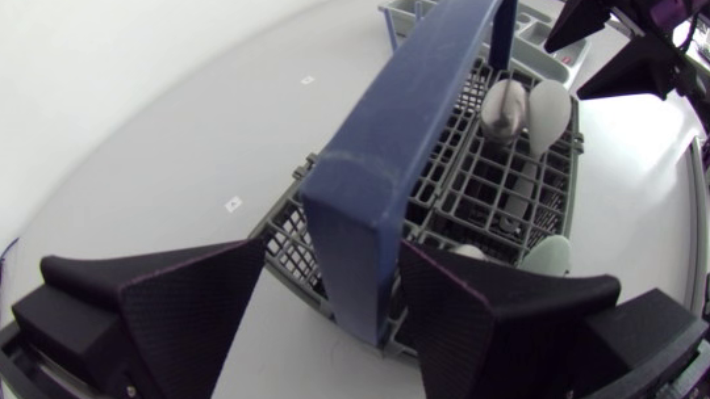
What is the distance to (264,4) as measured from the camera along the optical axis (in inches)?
21.68

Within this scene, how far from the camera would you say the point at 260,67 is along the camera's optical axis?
480mm

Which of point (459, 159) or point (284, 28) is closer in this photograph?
point (459, 159)

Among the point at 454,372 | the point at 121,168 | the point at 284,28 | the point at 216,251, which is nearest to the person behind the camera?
the point at 454,372

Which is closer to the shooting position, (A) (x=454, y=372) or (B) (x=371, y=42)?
(A) (x=454, y=372)

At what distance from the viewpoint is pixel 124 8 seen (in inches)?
13.00

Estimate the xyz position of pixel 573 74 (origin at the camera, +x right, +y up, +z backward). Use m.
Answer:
(0.336, 0.180, -0.333)

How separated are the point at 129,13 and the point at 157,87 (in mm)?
171

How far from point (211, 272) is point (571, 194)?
0.17 m

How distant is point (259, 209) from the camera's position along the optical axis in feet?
1.00

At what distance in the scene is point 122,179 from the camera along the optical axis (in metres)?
0.36

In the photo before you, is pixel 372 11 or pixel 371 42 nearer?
pixel 371 42

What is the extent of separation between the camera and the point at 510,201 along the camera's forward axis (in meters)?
0.15

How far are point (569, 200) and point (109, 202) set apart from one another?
527 mm

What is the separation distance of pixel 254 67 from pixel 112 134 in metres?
0.33

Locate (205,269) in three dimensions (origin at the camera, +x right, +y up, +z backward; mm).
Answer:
(-38, -19, -68)

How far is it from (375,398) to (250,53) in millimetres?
601

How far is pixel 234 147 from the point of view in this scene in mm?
365

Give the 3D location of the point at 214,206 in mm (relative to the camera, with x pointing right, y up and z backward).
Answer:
(-159, -11, -314)

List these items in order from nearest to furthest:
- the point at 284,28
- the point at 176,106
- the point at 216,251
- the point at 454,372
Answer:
the point at 454,372
the point at 216,251
the point at 176,106
the point at 284,28

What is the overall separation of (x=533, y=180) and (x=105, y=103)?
2.169ft

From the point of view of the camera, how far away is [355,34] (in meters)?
0.51

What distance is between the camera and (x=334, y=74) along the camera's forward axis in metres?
0.43
